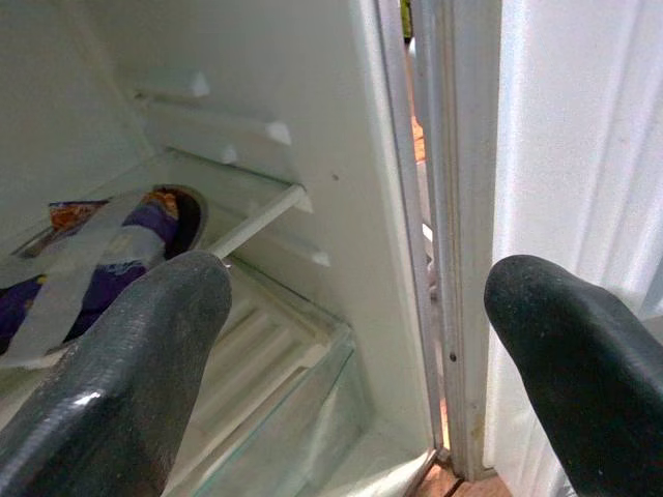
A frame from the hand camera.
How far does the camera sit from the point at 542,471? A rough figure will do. 36 cm
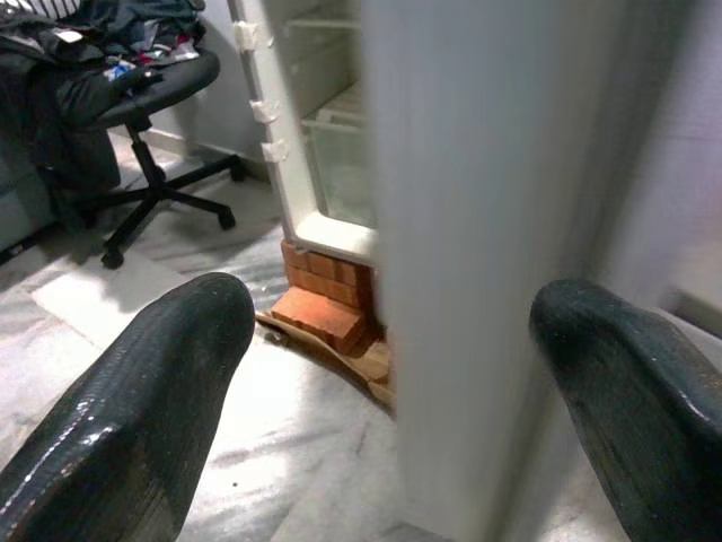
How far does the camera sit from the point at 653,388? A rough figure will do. 6 cm
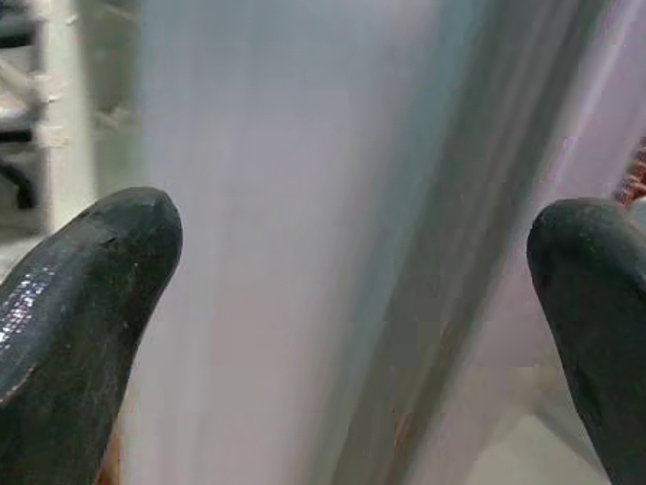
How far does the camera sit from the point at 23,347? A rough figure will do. 6 cm
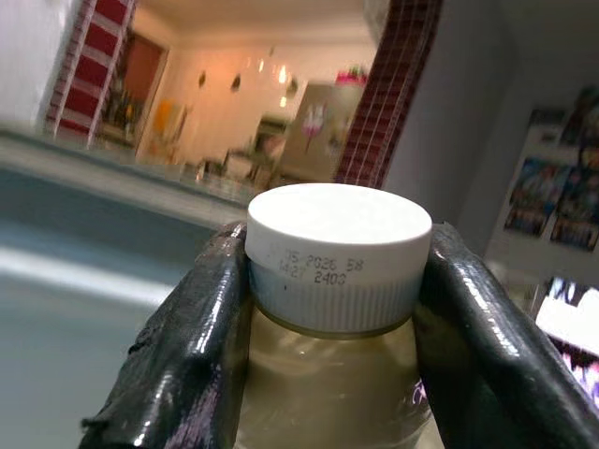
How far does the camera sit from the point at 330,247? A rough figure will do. 6 cm
